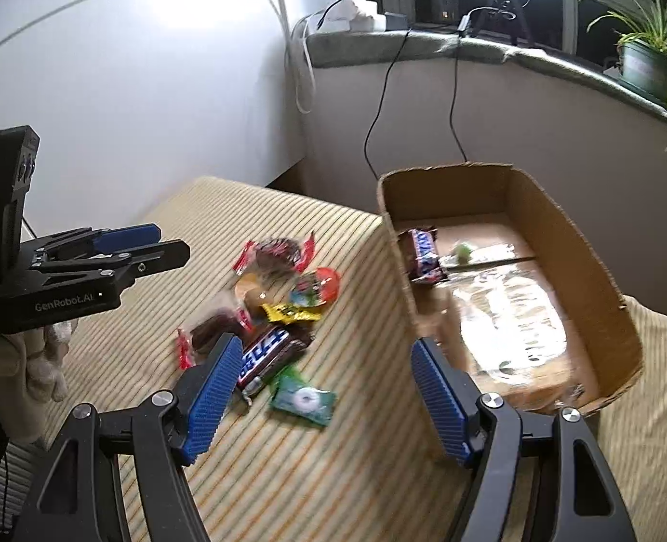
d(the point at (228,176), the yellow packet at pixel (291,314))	0.433 meters
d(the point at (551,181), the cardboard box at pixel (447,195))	0.326 meters
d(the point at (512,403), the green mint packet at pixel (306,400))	0.136 meters
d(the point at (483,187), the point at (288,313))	0.246 meters
